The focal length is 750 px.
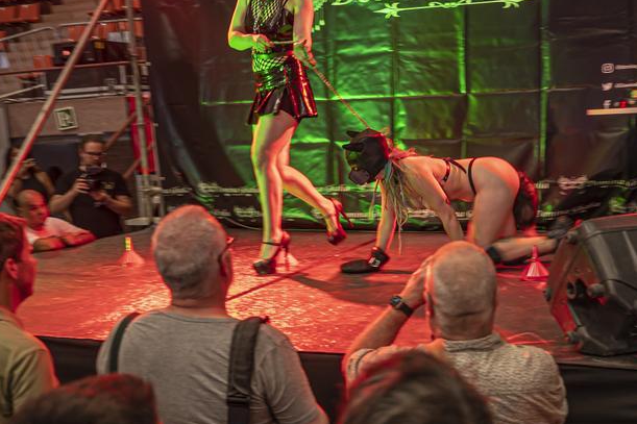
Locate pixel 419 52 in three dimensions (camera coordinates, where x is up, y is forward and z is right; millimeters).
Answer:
(1238, 5947, 806)

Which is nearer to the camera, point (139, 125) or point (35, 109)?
point (139, 125)

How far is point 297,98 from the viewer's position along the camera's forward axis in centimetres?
466

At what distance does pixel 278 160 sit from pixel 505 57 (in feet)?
6.69

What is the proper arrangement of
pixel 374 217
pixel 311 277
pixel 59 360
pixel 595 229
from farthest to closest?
pixel 374 217, pixel 311 277, pixel 59 360, pixel 595 229

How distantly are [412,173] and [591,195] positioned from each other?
1.78m

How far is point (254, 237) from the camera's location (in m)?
6.40

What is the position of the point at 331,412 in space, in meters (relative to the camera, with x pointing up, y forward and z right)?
(-0.80, 2.94, 0.05)

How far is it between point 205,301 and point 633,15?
4.36 meters

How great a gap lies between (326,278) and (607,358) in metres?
2.08

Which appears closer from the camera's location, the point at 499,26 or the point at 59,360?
the point at 59,360

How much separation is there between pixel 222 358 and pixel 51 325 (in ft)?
6.59

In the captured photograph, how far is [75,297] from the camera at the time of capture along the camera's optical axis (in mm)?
4179

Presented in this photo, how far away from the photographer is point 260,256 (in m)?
5.07

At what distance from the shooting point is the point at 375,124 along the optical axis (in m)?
6.16

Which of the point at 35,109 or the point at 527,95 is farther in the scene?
the point at 35,109

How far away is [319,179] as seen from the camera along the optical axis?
6.44m

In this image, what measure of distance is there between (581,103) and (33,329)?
396 cm

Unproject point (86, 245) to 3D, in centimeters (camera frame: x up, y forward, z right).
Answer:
(-28, 605, -180)

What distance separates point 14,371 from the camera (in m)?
2.06

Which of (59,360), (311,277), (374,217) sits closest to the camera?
(59,360)

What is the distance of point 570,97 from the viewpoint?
5.43 m

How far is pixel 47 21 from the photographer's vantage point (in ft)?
45.4
